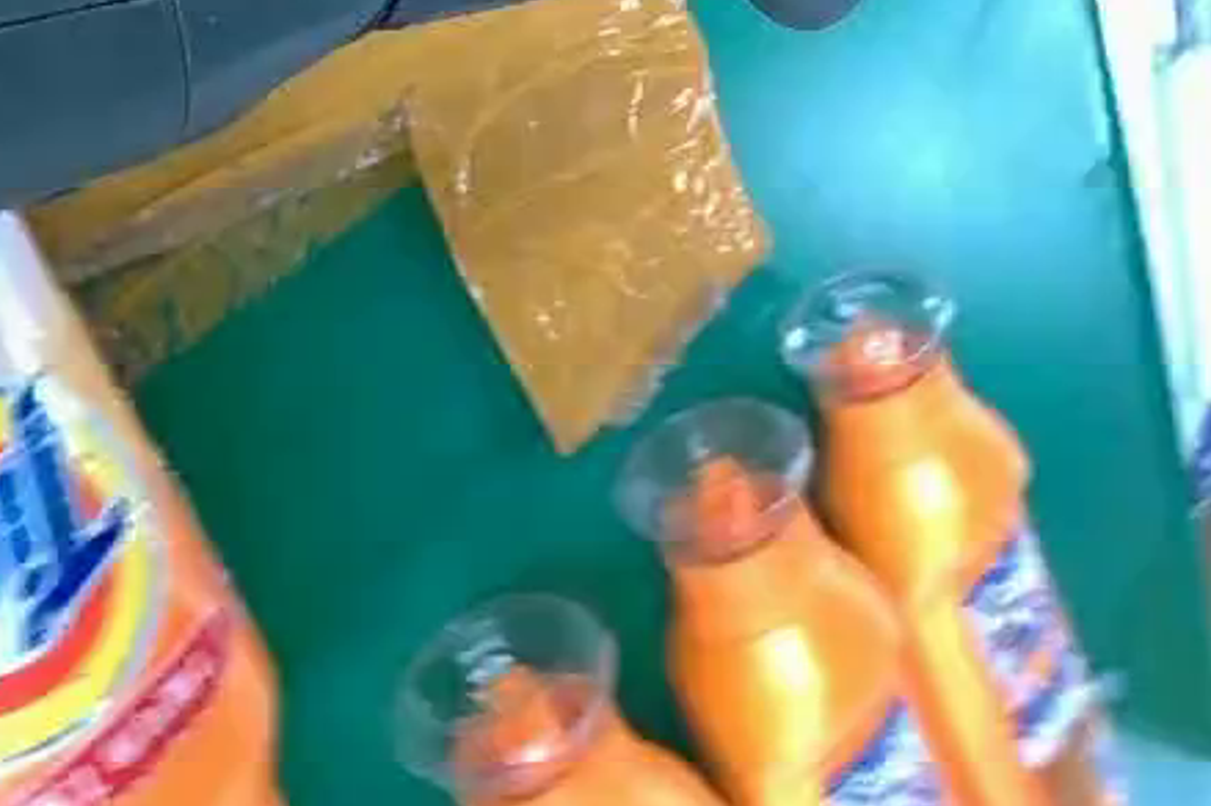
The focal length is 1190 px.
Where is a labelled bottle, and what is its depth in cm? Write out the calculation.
Position in the image: (845, 696)
Opposite edges: (691, 722), (903, 650)
Size in the image = sqrt((903 - 691)**2 + (722 - 650)**2) = 224 px
Physical size ~ 7.4 cm
Depth = focal length * physical size / size in the image = 1190 * 7.4 / 224 = 39.3 cm
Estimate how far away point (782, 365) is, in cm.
42.9
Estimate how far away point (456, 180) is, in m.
0.32
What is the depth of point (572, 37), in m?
0.34
